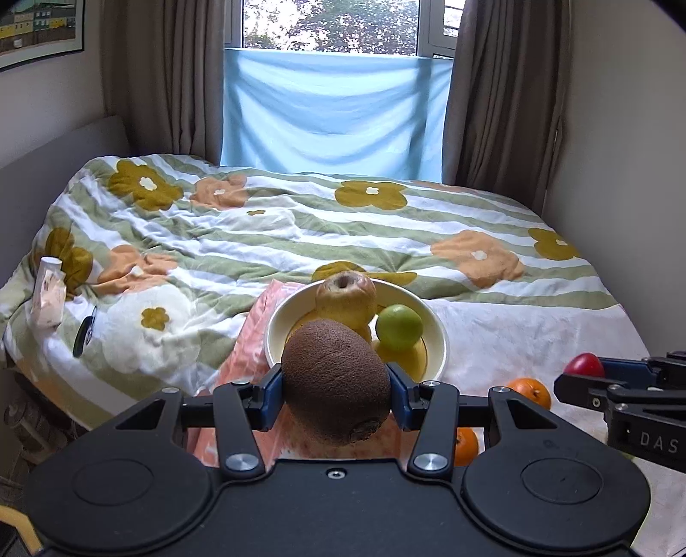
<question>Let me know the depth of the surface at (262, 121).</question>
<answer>138.7 centimeters from the camera.</answer>
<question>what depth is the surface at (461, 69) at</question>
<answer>The depth is 104.5 centimeters.</answer>
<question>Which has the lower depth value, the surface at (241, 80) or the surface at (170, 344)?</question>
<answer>That would be the surface at (170, 344).</answer>
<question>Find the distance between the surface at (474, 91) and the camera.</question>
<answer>About 112.9 centimeters.</answer>
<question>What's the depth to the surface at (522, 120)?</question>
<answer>Depth: 113.7 centimeters.</answer>
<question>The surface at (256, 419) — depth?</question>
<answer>Maybe 10.3 centimeters.</answer>
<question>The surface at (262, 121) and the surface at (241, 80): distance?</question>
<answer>Straight line: 24.7 centimeters.</answer>
